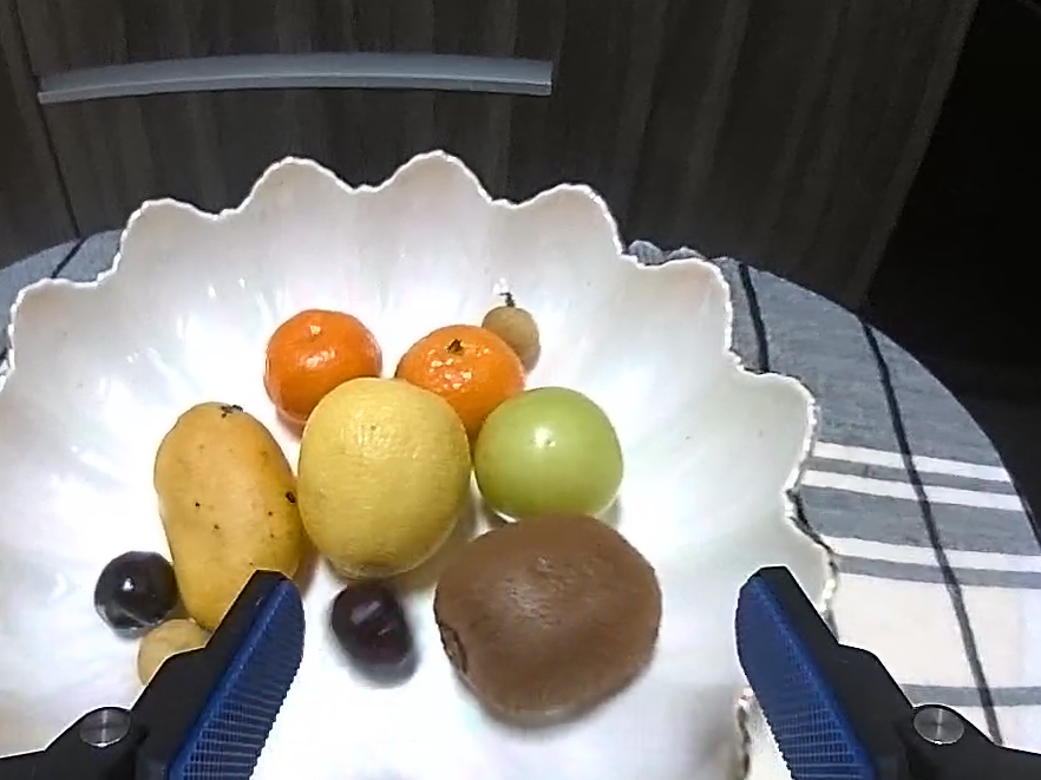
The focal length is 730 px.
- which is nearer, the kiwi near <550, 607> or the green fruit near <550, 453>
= kiwi
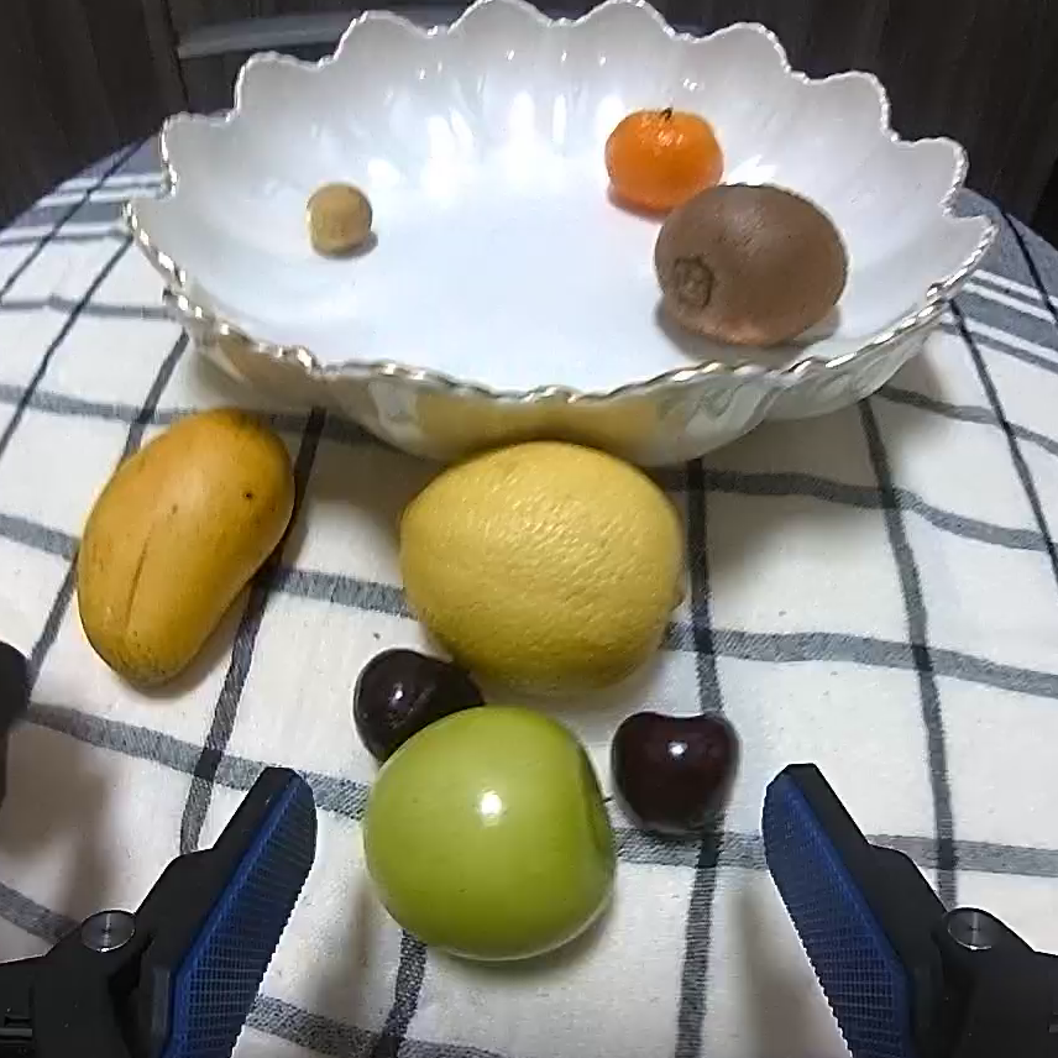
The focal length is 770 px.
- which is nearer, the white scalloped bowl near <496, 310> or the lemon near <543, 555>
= lemon
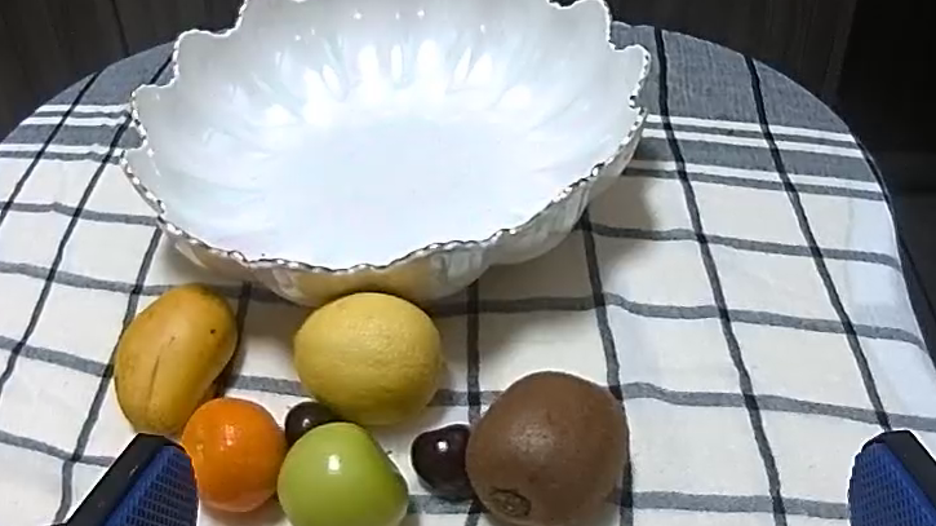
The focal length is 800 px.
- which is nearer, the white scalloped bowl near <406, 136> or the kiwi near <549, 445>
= kiwi
